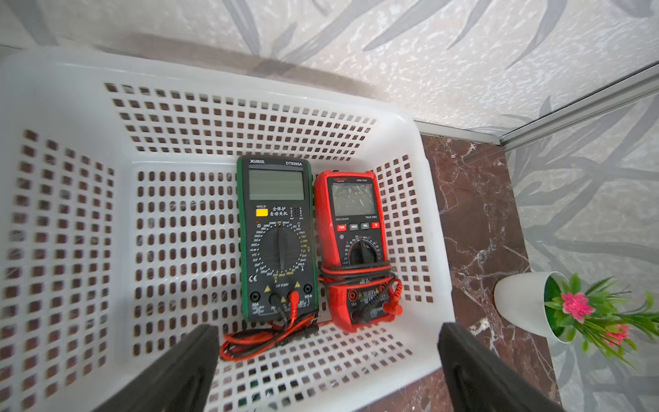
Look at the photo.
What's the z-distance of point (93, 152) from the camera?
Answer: approximately 19.9 cm
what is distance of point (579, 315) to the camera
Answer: approximately 30.8 cm
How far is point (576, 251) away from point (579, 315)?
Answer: approximately 25.5 cm
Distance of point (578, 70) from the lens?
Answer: approximately 38.2 cm
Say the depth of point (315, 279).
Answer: approximately 26.2 cm
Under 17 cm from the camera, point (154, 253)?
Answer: no
